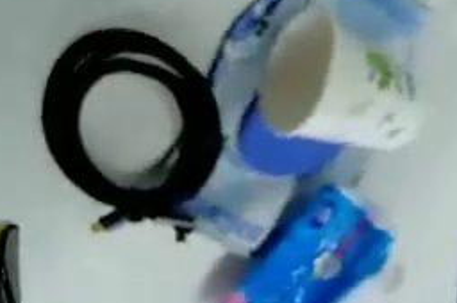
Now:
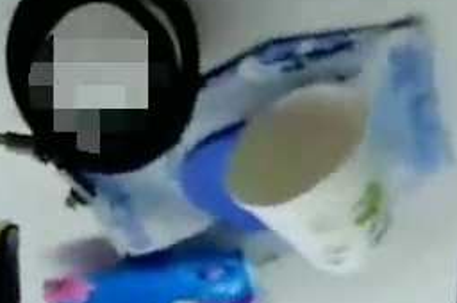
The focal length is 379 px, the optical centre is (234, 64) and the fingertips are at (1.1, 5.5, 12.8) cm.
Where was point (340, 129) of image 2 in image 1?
[319, 38]
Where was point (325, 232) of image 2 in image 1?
[366, 110]
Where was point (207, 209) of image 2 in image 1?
[284, 172]
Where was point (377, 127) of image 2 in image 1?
[353, 25]
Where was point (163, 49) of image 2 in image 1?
[162, 77]
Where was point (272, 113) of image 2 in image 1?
[271, 71]
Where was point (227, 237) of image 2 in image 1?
[312, 182]
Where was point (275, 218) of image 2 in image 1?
[323, 126]
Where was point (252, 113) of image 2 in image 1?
[260, 85]
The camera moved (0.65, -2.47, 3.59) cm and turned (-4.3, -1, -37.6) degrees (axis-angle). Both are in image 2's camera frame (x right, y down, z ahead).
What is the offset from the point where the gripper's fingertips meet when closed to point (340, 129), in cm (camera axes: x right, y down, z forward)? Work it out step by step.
Match in image 1: (319, 38)
Lens distortion: small
Without the rotation = (319, 38) rotated by (4.3, 1, 37.6) degrees = (333, 71)
Shift in y = 71 - 129 = -58 px
Pixels from centre = 71 - 64 = 7 px
Depth = (focal length · move down - pixels from centre · move ahead) / shift = (379 · (-2.47) - 7 · 3.59) / (-58) = (-936.13 - 25.13) / (-58) = -961.26 / (-58) = 16.6 cm
Right of the camera ≈ 4.8 cm
Down from the camera ≈ 2.9 cm
Offset = (right, down, depth) - fingertips = (4.8, 2.9, 16.6) - (1.1, 5.5, 12.8) = (3.7, -2.6, 3.8) cm
Between the fingers? no
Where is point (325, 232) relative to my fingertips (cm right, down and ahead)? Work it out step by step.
Match in image 1: (366, 110)
Lens distortion: too large to triangulate
Depth ≈ 14.5 cm
Right of the camera ≈ 3.9 cm
Down from the camera ≈ 7.1 cm
Offset = (right, down, depth) - fingertips = (3.9, 7.1, 14.5) - (1.1, 5.5, 12.8) = (2.8, 1.6, 1.7) cm
Between the fingers? no
